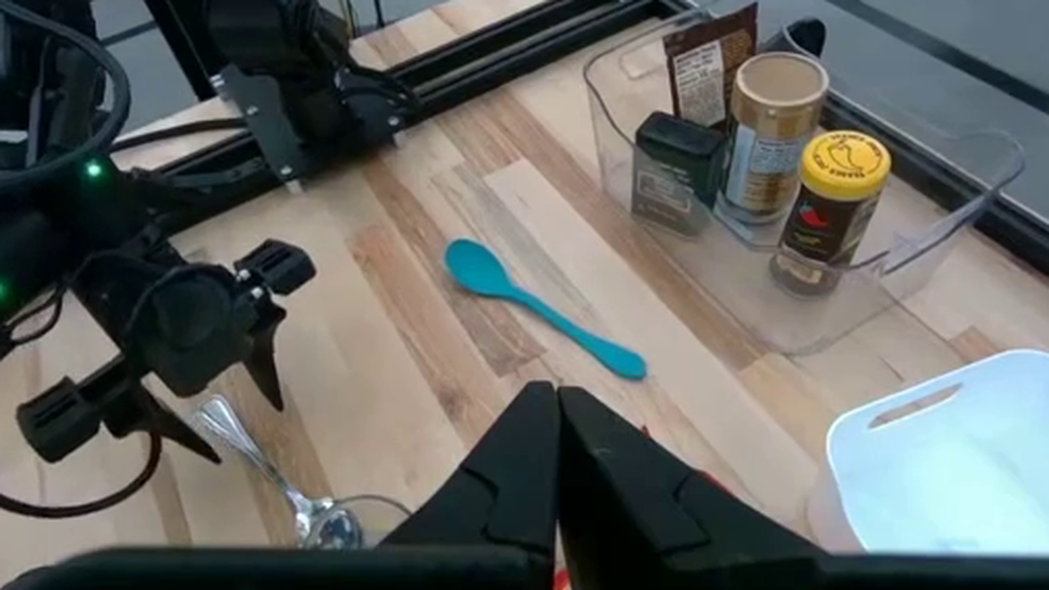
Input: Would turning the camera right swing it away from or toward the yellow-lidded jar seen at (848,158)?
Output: toward
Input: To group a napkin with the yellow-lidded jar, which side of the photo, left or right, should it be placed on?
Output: right
